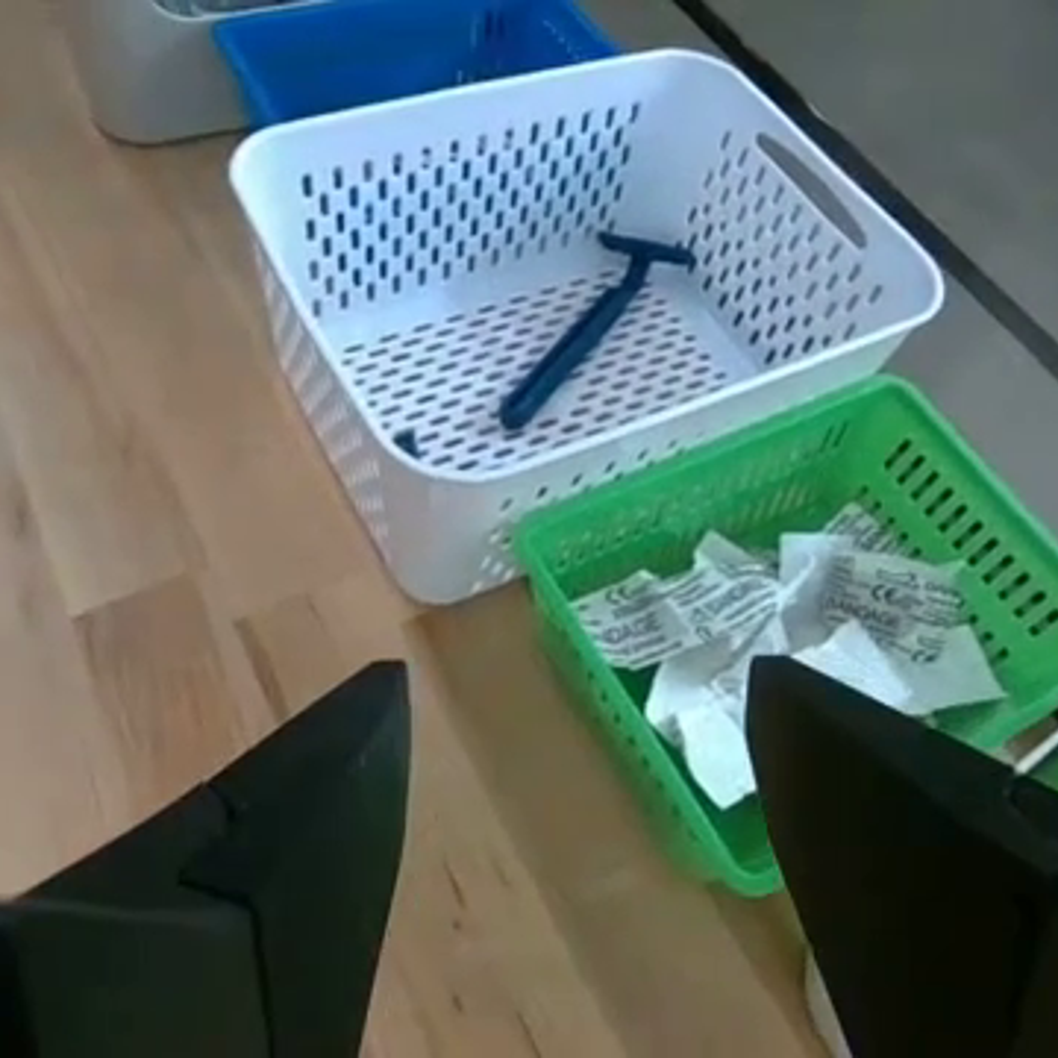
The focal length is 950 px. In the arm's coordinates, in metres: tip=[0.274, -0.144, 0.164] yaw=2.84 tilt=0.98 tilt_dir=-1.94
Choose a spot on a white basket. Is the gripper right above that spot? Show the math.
White basket: at (574, 295)
Where the gripper would land: (472, 979)
Gap right in the image ~ 0.035 m
Gap up in the image ~ 0.259 m
Image right, in the arm's axes = (cos(yaw), sin(yaw)) = (cos(2.84), sin(2.84)) = (-0.955, 0.297)
Image up, in the arm's axes = (-sin(yaw), cos(yaw)) = (-0.297, -0.955)
Move = gap right * image right + gap up * image up = 0.035 * (-0.955, 0.297) + 0.259 * (-0.297, -0.955) = (-0.110, -0.237) m
Target = tip + move = (0.274, -0.144) + (-0.110, -0.237) = (0.164, -0.381) m
Length of the move = sqrt((-0.110)**2 + (-0.237)**2) = 0.261 m
Lined up (within 0.02 m)? 0.261 >= 0.02, so no
